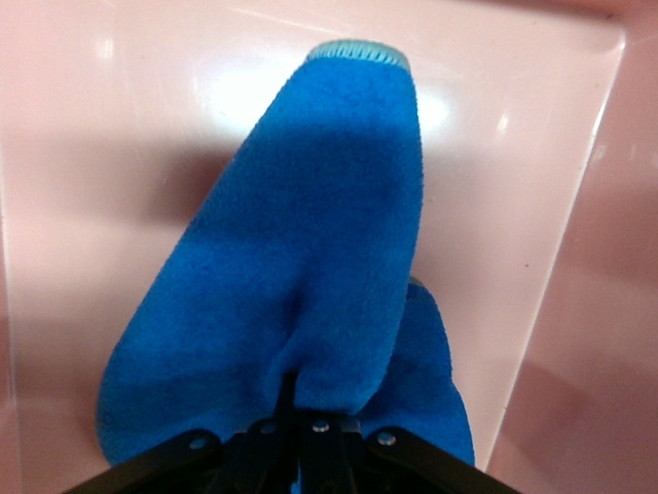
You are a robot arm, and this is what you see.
In this picture, how far from the camera is the surface at (545, 86)? (Unit: centimeters) Answer in JSON.
Answer:
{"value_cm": 14.5}
Of the surface at (90, 436) and the surface at (341, 338), which is a longer way from the camera? Answer in JSON.
Answer:
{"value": "surface at (90, 436)"}
The surface at (270, 324) is less than 10 cm from camera, true? Answer in JSON.
Answer:
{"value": false}
Distance of the surface at (250, 377) from the lens? (Unit: centimeters) Answer in JSON.
Answer:
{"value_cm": 14.5}
Work out which of the surface at (288, 269) and the surface at (443, 242) is closer to the camera. Answer in JSON.
Answer:
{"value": "surface at (288, 269)"}
